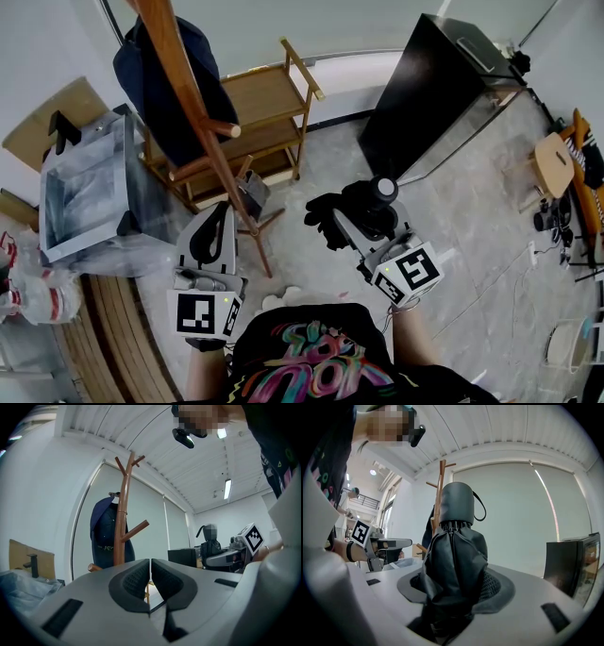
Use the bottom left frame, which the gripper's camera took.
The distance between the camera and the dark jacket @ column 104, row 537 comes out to 0.20 metres.
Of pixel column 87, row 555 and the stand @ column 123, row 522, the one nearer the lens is the stand @ column 123, row 522.
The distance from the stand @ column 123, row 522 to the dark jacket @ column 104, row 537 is 0.08 metres.
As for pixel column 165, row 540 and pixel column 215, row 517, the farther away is pixel column 215, row 517.
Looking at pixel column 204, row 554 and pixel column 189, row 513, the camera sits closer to pixel column 204, row 554.
